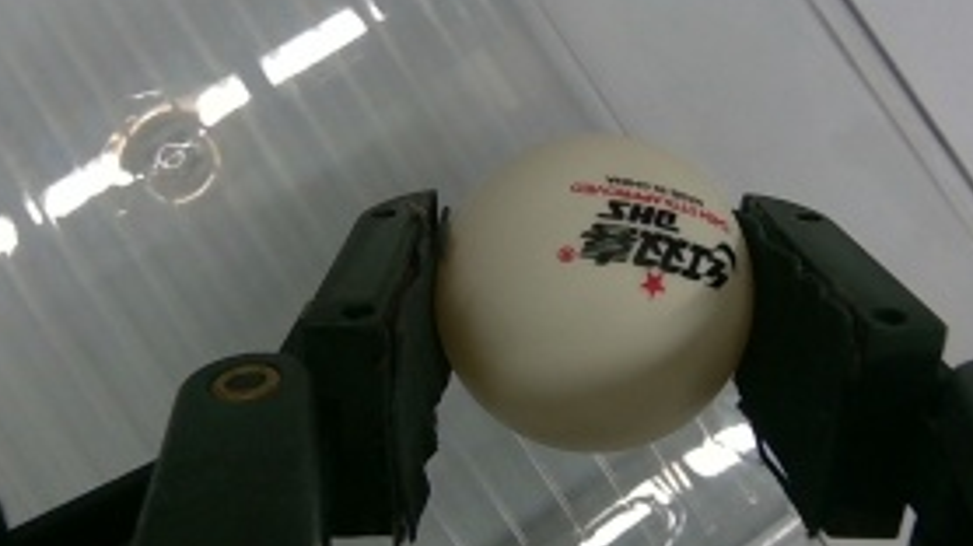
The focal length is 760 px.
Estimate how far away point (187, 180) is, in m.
0.14
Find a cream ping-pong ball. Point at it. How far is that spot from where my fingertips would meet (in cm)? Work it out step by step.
Where the fingertips would meet: pixel (586, 275), depth ≈ 11.2 cm
Cream ping-pong ball: pixel (593, 274), depth ≈ 8.7 cm
Ahead = object depth − fingertip depth = 8.7 − 11.2 = -2.5 cm
Right of the fingertips ≈ -0.2 cm
Down from the fingertips ≈ -0.2 cm
Total distance = √(ahead² + right² + down²) = √((-2.5)² + (-0.2)² + (-0.2)²) = 2.5 cm
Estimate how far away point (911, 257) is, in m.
0.16
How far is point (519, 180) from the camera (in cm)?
9.5
